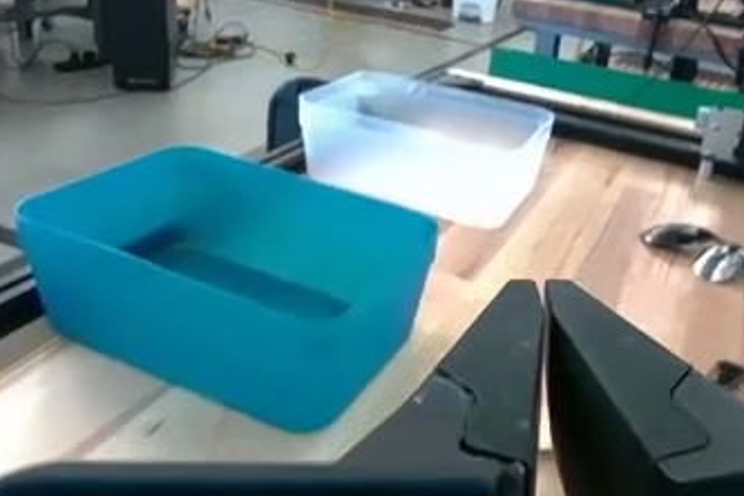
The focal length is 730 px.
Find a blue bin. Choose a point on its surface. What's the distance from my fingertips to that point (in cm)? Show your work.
Where the fingertips would meet: pixel (545, 316), depth ≈ 11.0 cm
Blue bin: pixel (213, 291), depth ≈ 31.1 cm
Ahead = object depth − fingertip depth = 31.1 − 11.0 = 20.1 cm
Right of the fingertips ≈ -12.4 cm
Down from the fingertips ≈ 2.5 cm
Distance = √(ahead² + right² + down²) = √(20.1² + (-12.4)² + 2.5²) = 23.7 cm
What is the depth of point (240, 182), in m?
0.448
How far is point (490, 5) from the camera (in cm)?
484.0
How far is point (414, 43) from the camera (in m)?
4.557
